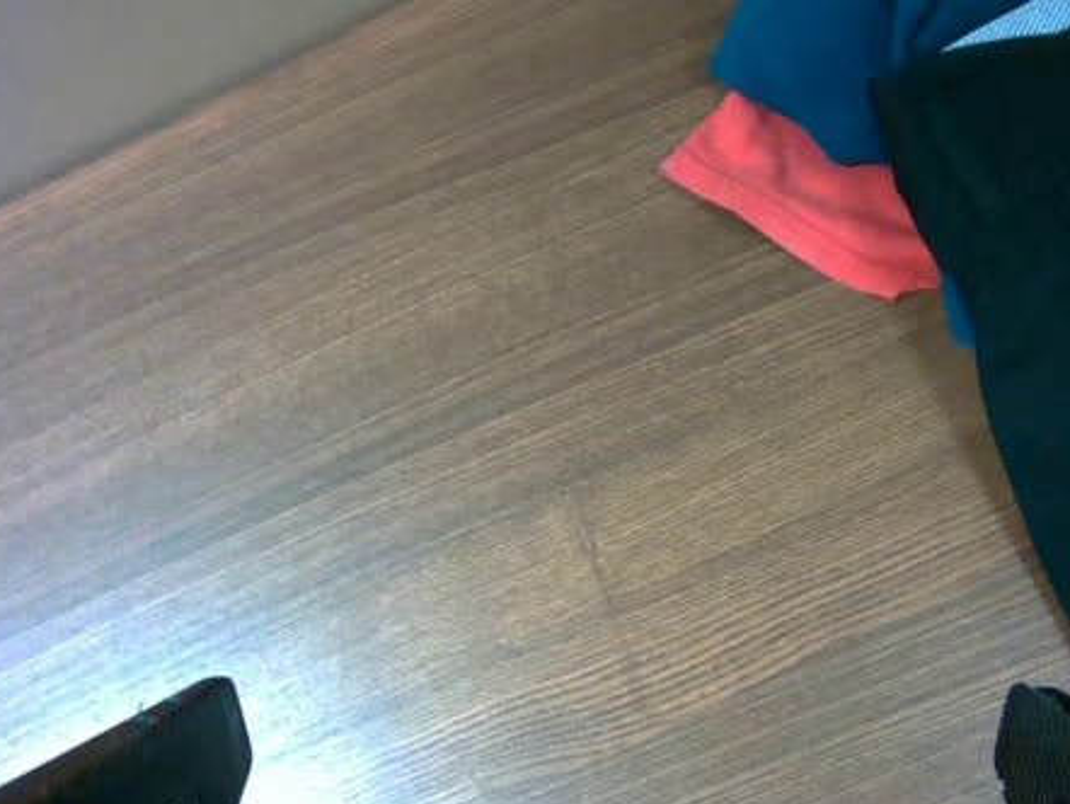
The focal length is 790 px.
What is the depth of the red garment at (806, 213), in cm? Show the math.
Real size ≈ 4.5 cm
Edge pixels: (786, 247), (837, 165)
Apparent size = sqrt((837 - 786)^2 + (247 - 165)^2) = 97 px
Depth = focal length * real size / apparent size = 790 * 4.5 / 97 = 36.6 cm
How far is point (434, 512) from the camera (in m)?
0.34
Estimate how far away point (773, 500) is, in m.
0.32
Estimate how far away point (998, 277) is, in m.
0.30
